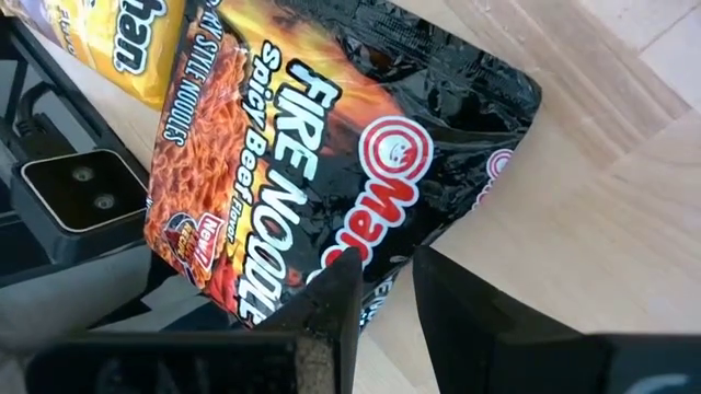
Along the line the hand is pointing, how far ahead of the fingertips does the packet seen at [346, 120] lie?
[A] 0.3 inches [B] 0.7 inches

B

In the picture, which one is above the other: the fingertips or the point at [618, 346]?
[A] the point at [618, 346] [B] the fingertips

B

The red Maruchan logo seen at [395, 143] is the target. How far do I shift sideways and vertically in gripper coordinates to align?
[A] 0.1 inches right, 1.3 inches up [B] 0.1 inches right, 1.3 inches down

A

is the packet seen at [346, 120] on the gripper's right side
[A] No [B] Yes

A

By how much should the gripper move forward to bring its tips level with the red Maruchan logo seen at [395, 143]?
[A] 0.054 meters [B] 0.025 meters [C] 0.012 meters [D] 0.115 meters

C

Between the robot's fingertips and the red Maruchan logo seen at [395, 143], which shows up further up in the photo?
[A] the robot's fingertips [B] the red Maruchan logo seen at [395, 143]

B

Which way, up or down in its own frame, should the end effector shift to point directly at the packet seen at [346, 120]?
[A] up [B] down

A

